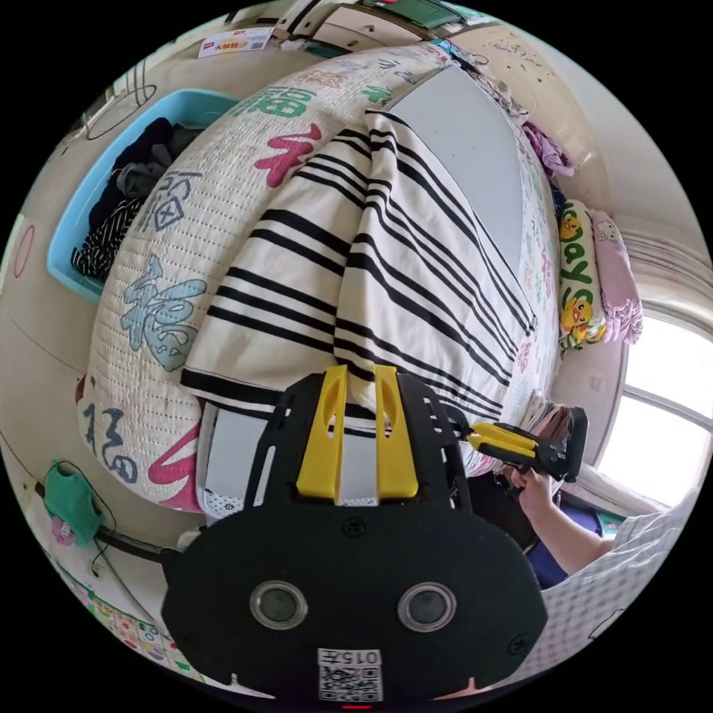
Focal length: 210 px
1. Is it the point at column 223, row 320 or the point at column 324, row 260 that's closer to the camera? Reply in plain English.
Out of the point at column 223, row 320 and the point at column 324, row 260, closest to the camera is the point at column 223, row 320.
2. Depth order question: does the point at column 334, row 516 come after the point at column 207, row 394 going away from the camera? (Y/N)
N
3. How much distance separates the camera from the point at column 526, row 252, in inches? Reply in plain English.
The distance from the camera to the point at column 526, row 252 is 15.7 inches.
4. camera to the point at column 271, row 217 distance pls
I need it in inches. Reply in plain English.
Along the camera's viewing axis, the point at column 271, row 217 is 4.9 inches out.
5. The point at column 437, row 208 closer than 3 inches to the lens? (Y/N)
N
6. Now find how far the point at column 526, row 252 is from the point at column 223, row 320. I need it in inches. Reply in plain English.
The straight-line distance between the point at column 223, row 320 and the point at column 526, row 252 is 26.1 inches.
